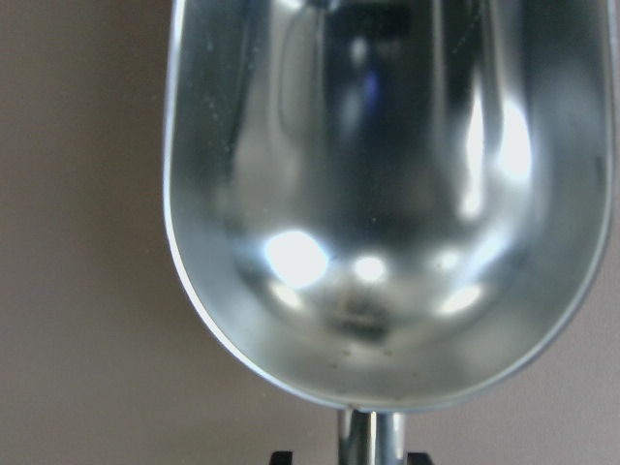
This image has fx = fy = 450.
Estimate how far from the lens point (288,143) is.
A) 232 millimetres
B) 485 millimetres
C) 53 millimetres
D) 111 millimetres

D

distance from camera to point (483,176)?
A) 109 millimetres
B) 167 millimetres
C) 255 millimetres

A

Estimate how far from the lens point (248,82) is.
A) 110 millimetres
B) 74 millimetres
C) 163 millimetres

A

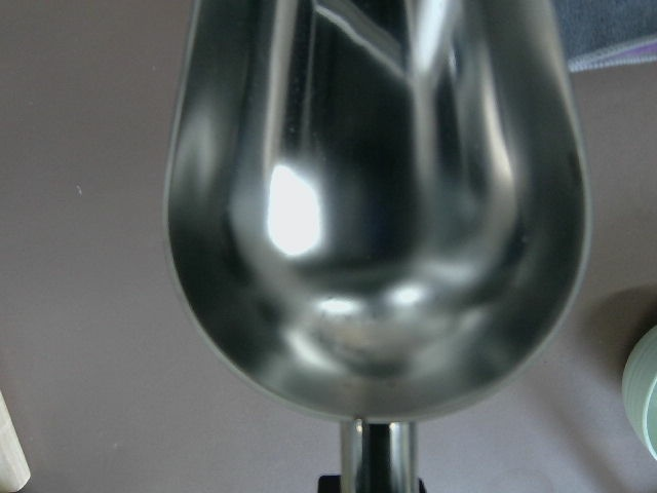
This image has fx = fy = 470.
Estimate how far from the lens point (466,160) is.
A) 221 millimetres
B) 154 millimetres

B

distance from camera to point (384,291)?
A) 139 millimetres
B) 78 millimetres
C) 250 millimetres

A

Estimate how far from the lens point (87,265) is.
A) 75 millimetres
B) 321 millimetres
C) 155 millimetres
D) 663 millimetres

B

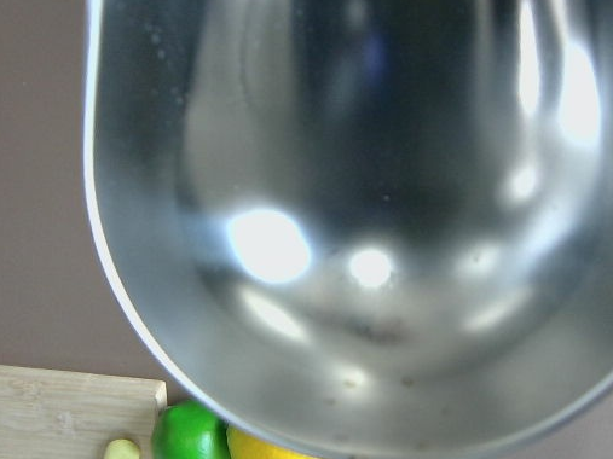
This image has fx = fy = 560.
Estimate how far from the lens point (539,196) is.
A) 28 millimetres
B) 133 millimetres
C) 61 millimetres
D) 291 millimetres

B

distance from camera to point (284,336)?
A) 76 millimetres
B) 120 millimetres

B

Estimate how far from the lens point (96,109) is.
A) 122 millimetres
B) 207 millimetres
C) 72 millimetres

A

